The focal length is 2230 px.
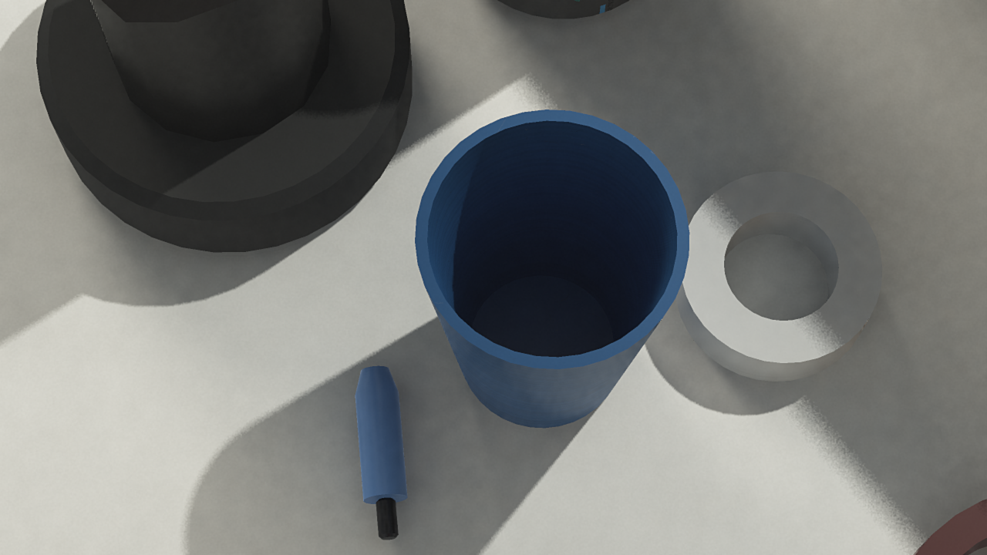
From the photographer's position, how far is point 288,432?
62.5 centimetres

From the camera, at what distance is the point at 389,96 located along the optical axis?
0.621 meters

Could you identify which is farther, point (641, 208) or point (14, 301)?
point (14, 301)

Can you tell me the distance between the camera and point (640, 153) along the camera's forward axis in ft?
1.801

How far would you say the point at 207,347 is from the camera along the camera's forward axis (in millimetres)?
633

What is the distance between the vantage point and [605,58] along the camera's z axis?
2.170 feet

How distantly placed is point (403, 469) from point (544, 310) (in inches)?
2.42

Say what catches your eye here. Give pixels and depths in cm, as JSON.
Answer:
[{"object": "plug", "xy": [381, 446], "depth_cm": 61.2}]

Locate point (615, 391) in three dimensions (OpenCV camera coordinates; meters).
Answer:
(0.034, 0.032, 0.630)

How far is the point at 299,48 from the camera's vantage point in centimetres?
58.7

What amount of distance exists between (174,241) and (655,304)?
15.5 cm

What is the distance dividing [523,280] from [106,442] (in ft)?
0.412

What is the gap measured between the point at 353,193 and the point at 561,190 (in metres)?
0.075

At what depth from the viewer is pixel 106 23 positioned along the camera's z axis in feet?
1.855

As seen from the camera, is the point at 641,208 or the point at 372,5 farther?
the point at 372,5

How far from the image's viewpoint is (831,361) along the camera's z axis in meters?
0.628

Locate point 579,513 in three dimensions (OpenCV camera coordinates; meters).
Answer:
(0.024, 0.065, 0.619)
